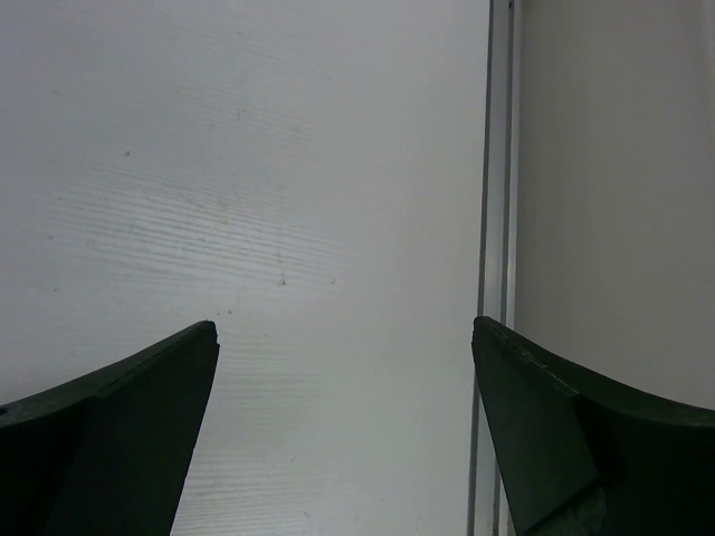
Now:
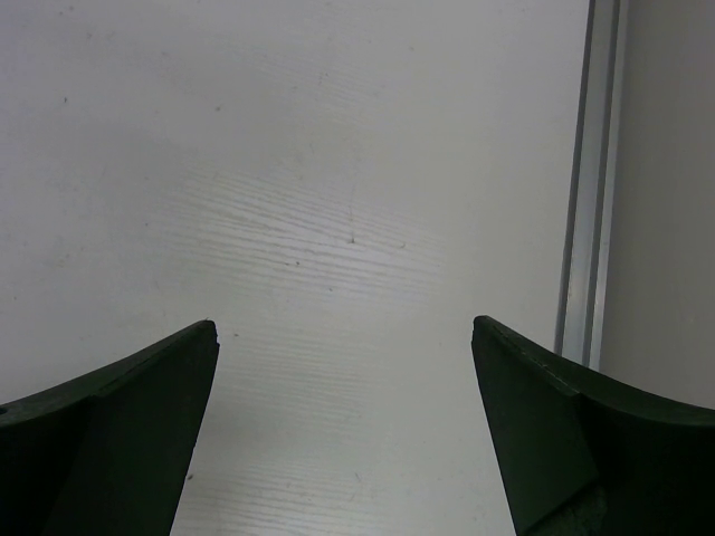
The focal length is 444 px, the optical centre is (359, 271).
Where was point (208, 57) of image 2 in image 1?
[110, 95]
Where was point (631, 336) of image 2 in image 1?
[538, 338]
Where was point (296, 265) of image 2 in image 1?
[228, 314]
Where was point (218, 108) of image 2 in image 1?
[127, 153]
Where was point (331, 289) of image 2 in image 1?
[266, 335]
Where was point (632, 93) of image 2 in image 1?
[528, 112]
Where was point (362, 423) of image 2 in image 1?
[307, 462]
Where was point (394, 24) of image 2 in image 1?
[310, 53]
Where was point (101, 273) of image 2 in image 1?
[4, 352]
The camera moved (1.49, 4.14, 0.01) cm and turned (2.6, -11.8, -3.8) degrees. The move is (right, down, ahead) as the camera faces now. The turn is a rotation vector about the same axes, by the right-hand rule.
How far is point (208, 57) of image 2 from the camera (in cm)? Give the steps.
Same point in image 1: (110, 95)
Lens distortion: small
Corrected for the turn = (110, 95) rotated by (-2.6, 11.8, 3.8) degrees = (232, 120)
Disparity in y = 120 - 57 = 63 px
Pixels from centre = 120 - 271 = -151 px
Depth = (focal length · move down - pixels from centre · move ahead) / disparity = (444 · 4.14 - (-151) · 0.01) / 63 = (1838.16 - (-1.51)) / 63 = 1839.67 / 63 = 29.2 cm
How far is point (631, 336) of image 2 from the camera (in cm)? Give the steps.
Same point in image 1: (538, 338)
Lens distortion: small
Corrected for the turn = (538, 338) rotated by (-2.6, 11.8, 3.8) degrees = (652, 384)
Disparity in y = 384 - 336 = 48 px
Pixels from centre = 384 - 271 = 113 px
Depth = (focal length · move down - pixels from centre · move ahead) / disparity = (444 · 4.14 - 113 · 0.01) / 48 = (1838.16 - 1.13) / 48 = 1837.03 / 48 = 38.3 cm
